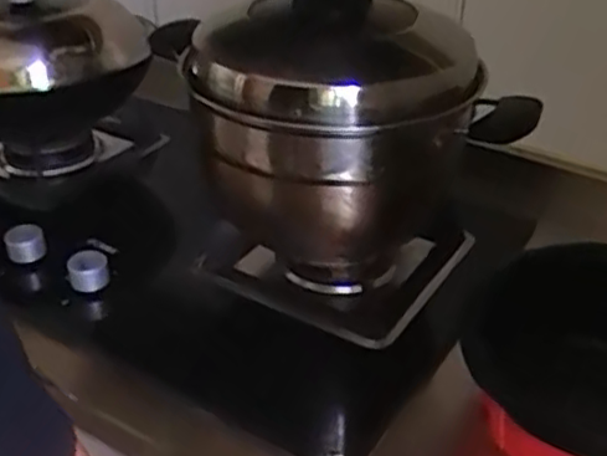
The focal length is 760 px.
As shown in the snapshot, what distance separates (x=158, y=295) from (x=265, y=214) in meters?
0.441

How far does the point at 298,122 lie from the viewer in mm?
576

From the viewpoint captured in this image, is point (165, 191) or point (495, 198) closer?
point (495, 198)

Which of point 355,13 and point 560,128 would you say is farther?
point 560,128

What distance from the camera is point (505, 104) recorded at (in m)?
0.622

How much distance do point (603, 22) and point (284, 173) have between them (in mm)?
346

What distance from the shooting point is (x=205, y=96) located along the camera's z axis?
0.622m

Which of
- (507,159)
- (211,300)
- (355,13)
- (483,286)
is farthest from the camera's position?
(211,300)

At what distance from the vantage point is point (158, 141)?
1018mm

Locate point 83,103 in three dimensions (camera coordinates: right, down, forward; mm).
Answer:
(-260, -147, 908)

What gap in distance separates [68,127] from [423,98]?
1.632ft

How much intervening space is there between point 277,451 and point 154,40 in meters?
0.380

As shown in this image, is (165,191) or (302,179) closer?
(302,179)

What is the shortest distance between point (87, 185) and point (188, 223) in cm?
16.0

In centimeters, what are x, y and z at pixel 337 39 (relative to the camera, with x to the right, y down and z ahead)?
(2.8, -15.6, 63.2)

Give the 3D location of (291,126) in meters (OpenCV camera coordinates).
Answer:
(-0.009, -0.076, 0.570)

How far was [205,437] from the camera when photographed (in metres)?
0.611

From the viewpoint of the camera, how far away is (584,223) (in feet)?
2.825

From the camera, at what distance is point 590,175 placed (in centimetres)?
81.8

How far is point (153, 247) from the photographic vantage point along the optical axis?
1062 millimetres

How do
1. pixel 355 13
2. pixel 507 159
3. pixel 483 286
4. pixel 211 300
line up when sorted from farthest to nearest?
pixel 211 300 → pixel 507 159 → pixel 483 286 → pixel 355 13

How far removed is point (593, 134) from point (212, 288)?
0.554 metres

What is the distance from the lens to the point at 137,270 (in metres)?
1.073
